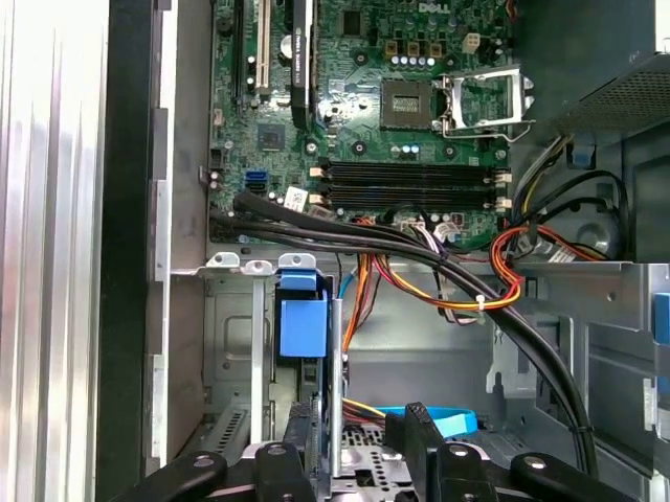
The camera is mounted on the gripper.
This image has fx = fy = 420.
closer to camera: the motherboard at <366, 126> or the spot at <175, 358>? Tell me briefly. The spot at <175, 358>.
Looking at this photo, is the spot at <15, 377> farther from the camera than the spot at <335, 247>? (yes/no) Yes
Measure the straight-line distance from the motherboard at <366, 126> to the spot at <146, 336>. Tell me briefly. Around 9.4 inches.
